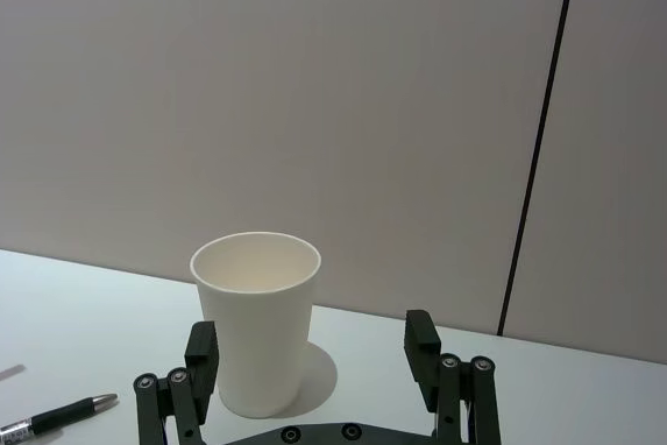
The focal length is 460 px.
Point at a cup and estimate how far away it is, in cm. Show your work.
Pixel: (254, 276)
Edge pixels: (248, 232), (288, 404)
Apparent size = √((288 − 248)² + (404 − 232)²) = 177 px
Physical size ≈ 13.1 cm
Distance = focal length × physical size ÷ apparent size = 460 × 13.1 ÷ 177 = 34.0 cm
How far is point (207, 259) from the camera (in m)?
0.33
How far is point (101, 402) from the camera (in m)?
0.33
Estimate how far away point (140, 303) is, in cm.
45.8
